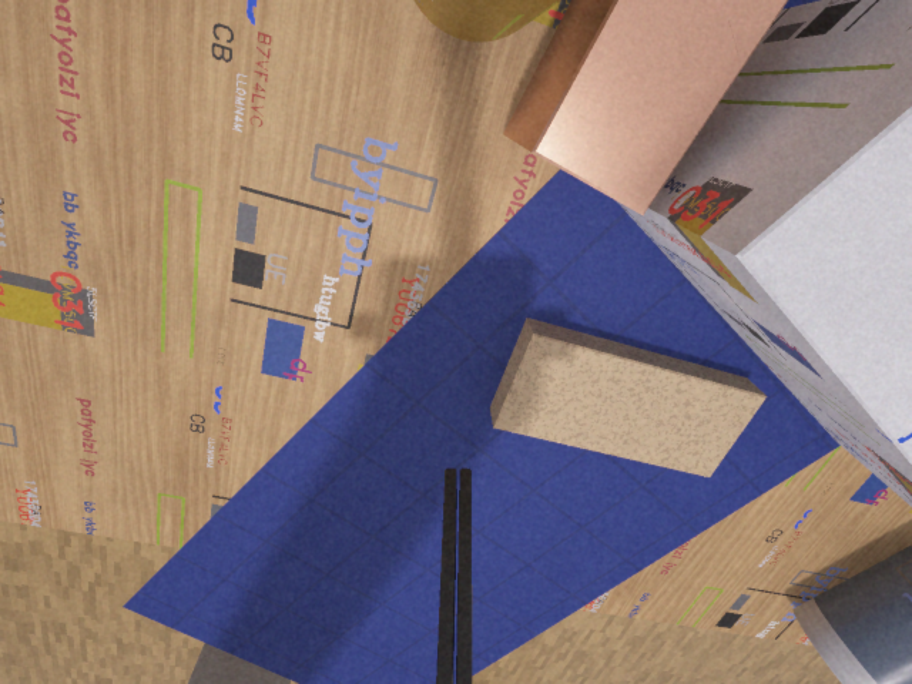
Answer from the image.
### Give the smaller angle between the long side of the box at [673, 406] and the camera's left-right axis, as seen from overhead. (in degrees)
17

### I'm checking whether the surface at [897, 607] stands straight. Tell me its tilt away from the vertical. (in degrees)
6

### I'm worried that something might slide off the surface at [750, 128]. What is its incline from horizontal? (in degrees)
90

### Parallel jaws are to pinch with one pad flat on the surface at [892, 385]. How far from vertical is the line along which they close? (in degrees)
0

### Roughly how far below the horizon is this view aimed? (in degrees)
63

